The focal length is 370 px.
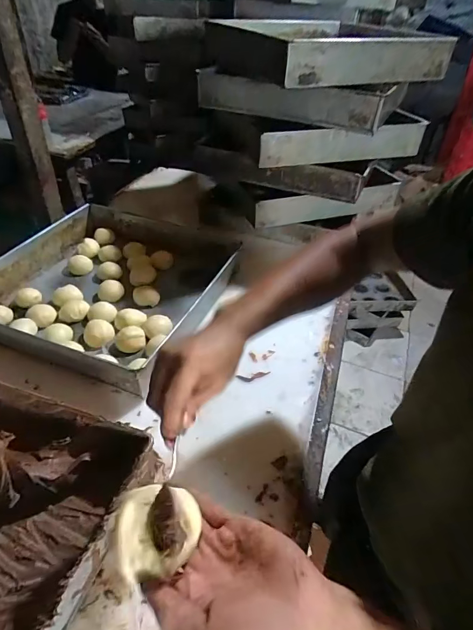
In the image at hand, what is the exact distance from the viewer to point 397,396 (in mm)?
1712

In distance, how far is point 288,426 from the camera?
54.0 centimetres

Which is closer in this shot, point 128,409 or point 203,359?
point 203,359

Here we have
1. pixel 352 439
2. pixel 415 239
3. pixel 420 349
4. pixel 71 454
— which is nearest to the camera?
pixel 415 239

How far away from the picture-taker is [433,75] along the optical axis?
78.1cm

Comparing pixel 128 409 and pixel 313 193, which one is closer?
pixel 128 409

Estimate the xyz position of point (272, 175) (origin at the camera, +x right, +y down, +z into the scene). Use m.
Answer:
(0.081, -0.317, 0.836)

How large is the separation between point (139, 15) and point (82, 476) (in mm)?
1561

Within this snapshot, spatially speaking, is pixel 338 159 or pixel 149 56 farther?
pixel 149 56

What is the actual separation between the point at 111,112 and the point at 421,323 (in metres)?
2.078

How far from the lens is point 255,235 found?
934mm

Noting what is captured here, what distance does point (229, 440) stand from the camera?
515 mm

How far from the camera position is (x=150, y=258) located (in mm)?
827

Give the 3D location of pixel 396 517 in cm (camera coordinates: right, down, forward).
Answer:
(15.2, 19.2, 35.0)

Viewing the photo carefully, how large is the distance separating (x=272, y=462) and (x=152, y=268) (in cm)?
47.9

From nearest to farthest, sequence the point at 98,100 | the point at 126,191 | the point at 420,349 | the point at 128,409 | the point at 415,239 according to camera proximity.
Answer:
1. the point at 415,239
2. the point at 128,409
3. the point at 126,191
4. the point at 420,349
5. the point at 98,100

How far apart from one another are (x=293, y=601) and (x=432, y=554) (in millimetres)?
177

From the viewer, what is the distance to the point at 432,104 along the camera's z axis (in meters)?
0.944

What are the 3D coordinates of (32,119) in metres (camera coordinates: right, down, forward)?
(-0.744, -0.713, 1.344)

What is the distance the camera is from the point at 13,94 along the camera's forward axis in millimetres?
1259

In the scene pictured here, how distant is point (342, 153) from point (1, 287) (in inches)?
29.20

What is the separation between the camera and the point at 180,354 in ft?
1.061

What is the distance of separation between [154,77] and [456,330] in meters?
1.430
